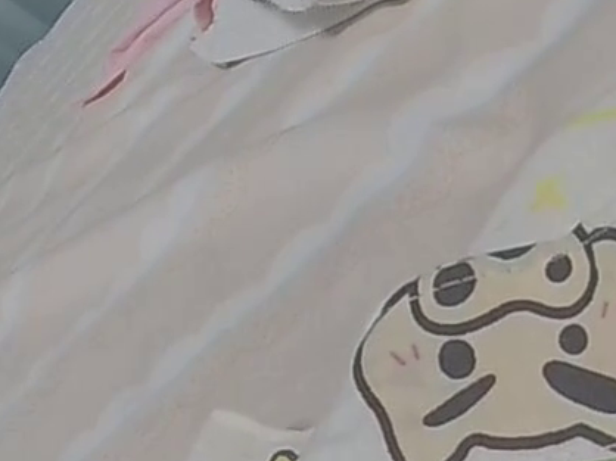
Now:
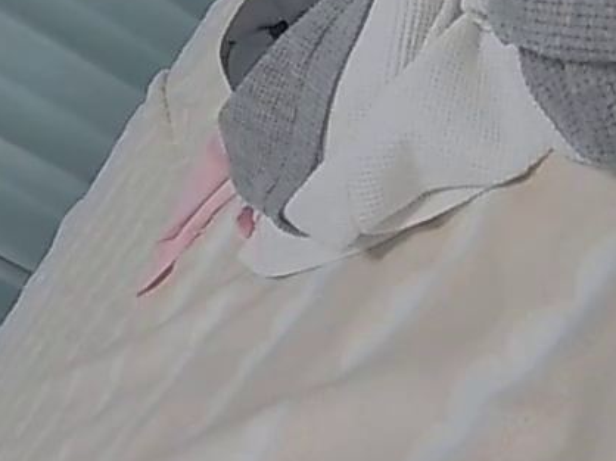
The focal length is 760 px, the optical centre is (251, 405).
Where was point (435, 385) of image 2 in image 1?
[380, 125]
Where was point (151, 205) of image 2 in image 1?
[111, 28]
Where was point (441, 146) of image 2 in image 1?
out of view
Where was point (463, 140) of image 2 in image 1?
out of view
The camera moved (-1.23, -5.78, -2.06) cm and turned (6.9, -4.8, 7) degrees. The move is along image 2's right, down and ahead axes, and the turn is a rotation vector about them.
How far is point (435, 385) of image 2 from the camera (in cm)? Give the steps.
Same point in image 1: (380, 125)
Lens distortion: too large to triangulate
Depth by eye ≈ 25.4 cm
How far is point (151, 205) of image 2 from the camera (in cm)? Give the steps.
Same point in image 1: (111, 28)
Lens distortion: too large to triangulate
Depth by eye ≈ 73.0 cm
